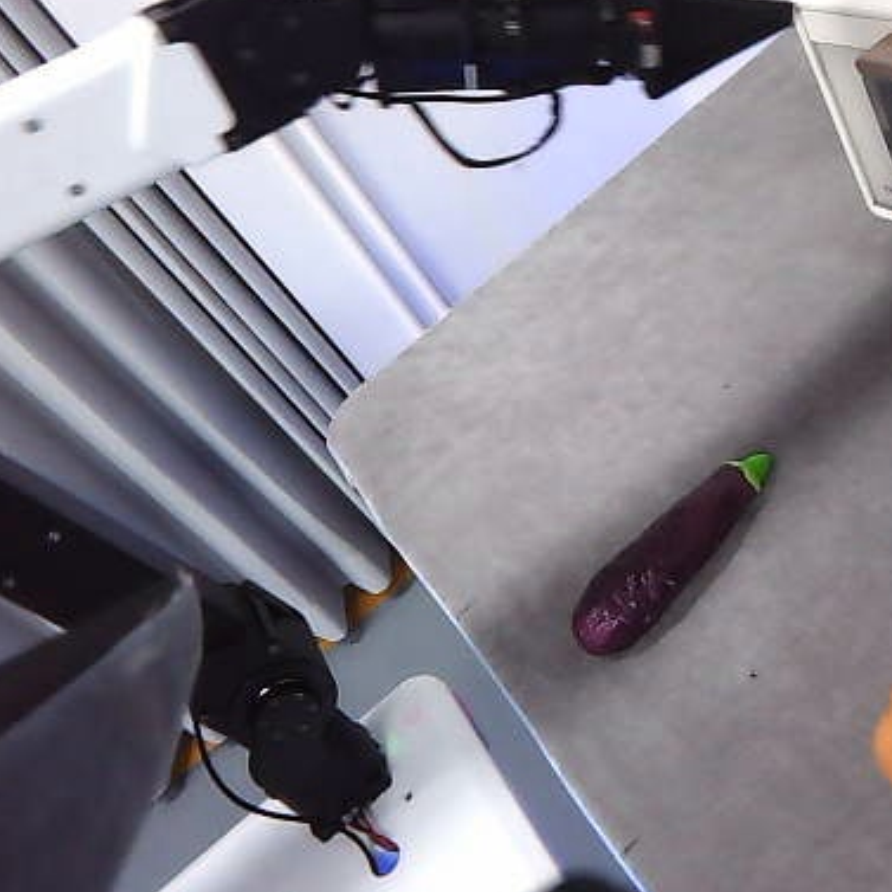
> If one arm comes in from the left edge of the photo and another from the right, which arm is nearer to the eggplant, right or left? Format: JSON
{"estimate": "right"}
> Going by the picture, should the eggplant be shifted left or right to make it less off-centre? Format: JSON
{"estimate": "left"}
